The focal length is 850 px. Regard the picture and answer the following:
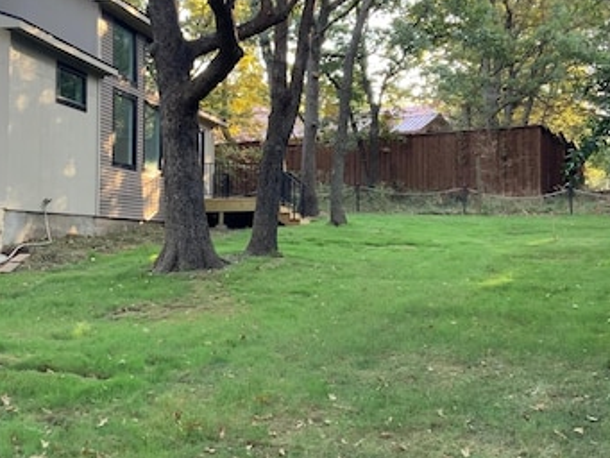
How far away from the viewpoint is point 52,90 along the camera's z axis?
47.6 feet

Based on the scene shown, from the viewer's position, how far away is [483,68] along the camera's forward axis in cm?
3124

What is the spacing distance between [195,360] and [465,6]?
19.2m

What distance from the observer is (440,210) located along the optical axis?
2600 centimetres

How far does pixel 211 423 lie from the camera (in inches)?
197

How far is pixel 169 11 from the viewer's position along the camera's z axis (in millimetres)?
11506

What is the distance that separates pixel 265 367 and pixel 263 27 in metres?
5.74

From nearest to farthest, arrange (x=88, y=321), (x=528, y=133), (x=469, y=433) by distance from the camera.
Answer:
(x=469, y=433), (x=88, y=321), (x=528, y=133)

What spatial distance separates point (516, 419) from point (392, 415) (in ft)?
2.42

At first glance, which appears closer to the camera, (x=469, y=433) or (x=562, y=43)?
(x=469, y=433)

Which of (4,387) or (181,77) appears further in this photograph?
(181,77)

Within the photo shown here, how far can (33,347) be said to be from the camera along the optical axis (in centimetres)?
674

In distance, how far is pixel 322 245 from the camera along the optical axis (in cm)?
1476

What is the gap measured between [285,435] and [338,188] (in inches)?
571

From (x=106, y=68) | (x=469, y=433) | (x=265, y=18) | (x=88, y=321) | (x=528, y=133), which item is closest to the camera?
(x=469, y=433)

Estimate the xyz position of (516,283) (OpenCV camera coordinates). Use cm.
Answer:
(250, 64, 1033)

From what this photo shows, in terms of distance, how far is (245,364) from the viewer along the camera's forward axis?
255 inches

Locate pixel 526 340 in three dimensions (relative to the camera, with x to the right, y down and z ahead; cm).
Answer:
(185, 93, 731)

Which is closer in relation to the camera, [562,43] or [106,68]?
[106,68]

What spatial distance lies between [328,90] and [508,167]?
771 centimetres

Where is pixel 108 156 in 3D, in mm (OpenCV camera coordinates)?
(-3923, -1444, 16639)

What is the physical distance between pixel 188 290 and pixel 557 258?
20.5 feet

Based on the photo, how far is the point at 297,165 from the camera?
30.8 metres
